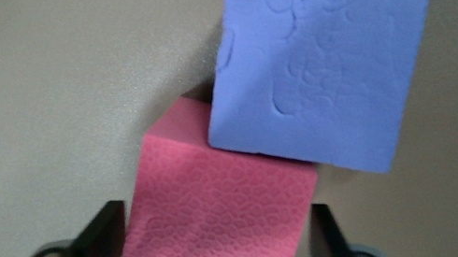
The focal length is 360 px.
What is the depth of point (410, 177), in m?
0.18
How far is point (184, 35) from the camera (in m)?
0.17
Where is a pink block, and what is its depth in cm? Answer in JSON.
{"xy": [214, 231], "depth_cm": 12.5}
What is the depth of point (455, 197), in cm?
18.0
